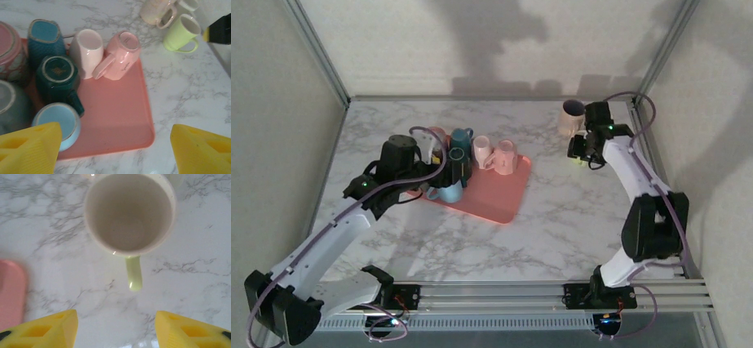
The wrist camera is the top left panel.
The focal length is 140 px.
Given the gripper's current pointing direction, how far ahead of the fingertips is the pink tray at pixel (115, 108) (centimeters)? 21.1 cm
